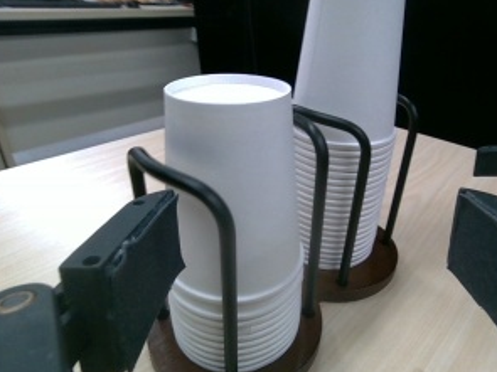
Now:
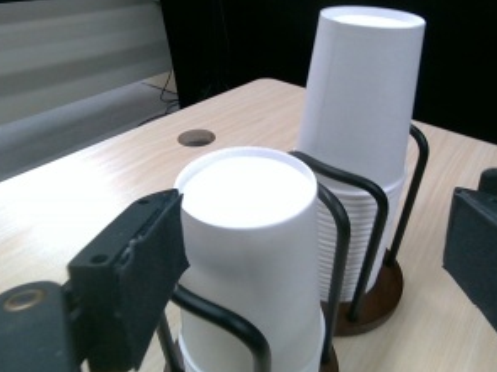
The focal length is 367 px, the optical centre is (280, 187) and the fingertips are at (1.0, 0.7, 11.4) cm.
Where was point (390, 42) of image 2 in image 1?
out of view
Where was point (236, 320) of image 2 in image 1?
[210, 194]
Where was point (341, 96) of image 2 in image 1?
[329, 48]
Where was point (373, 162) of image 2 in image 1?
[359, 110]
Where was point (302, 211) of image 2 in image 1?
[272, 99]
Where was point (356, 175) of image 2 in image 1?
[341, 118]
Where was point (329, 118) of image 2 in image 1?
[319, 70]
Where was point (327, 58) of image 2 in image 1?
[316, 15]
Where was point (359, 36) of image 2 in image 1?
out of view
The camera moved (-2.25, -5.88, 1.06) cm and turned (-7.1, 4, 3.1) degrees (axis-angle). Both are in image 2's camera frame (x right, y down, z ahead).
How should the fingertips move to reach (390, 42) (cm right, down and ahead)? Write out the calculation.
Same point in image 1: out of view, so can't triangulate
Depth ~ 17.0 cm
Right of the camera = (x - centre x) * depth / focal length = (390 - 280) * 17.0 / 367 = 5.1 cm
Down from the camera = (y - centre y) * depth / focal length = (42 - 187) * 17.0 / 367 = -6.7 cm
From the fingertips = (right, down, depth) - fingertips = (5.1, -6.7, 17.0) - (1.0, 0.7, 11.4) = (4.1, -7.4, 5.6) cm
Would closing now pinch that exact spot? no
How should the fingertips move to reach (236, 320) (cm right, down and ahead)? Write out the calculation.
Same point in image 1: (210, 194)
Lens distortion: small
With the camera's turn undone = (210, 194) rotated by (7.1, -4, -3.1) degrees = (182, 153)
Parallax in y = 153 - 320 = -167 px
Pixels from centre = 153 - 187 = -34 px
Depth = (focal length * move down - pixels from centre * move ahead) / parallax = (367 * (-5.88) - (-34) * 1.06) / (-167) = (-2157.96 - (-36.04)) / (-167) = -2121.92 / (-167) = 12.7 cm
Right of the camera = (x - centre x) * depth / focal length = (236 - 280) * 12.7 / 367 = -1.5 cm
Down from the camera = (y - centre y) * depth / focal length = (320 - 187) * 12.7 / 367 = 4.6 cm
From the fingertips = (right, down, depth) - fingertips = (-1.5, 4.6, 12.7) - (1.0, 0.7, 11.4) = (-2.5, 3.9, 1.3) cm
Would closing now pinch that exact spot? no
